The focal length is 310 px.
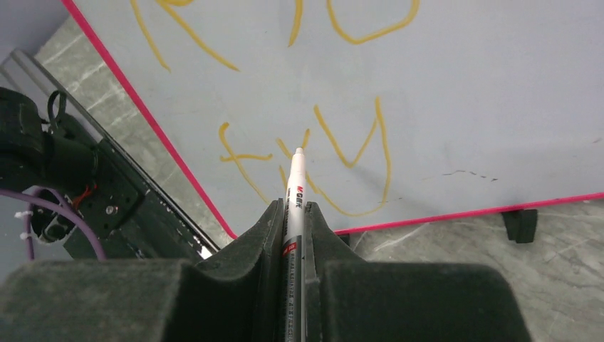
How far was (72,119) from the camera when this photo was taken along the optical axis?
1.414 feet

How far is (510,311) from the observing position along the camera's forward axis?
0.031 meters

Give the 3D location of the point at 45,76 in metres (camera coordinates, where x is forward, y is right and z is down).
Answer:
(0.477, -0.410, -0.145)

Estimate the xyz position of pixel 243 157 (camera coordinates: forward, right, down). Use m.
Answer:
(0.231, -0.047, -0.009)

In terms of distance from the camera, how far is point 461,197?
0.250 metres

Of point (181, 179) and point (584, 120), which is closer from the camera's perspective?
point (584, 120)

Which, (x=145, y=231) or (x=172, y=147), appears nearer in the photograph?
(x=172, y=147)

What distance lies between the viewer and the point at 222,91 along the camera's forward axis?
19.6cm

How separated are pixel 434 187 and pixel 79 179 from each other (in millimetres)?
399

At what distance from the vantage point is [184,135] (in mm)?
219

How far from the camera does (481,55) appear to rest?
17.7cm

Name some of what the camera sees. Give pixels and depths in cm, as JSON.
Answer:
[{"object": "marker", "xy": [295, 182], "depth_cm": 15.6}]

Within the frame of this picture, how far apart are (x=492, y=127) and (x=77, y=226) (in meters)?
0.463

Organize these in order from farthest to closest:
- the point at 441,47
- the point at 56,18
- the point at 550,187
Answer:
1. the point at 56,18
2. the point at 550,187
3. the point at 441,47

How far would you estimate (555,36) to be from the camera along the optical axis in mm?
169

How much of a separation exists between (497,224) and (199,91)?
0.889ft

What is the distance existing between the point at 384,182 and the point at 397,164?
0.020 m

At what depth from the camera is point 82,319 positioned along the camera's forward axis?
0.031 m
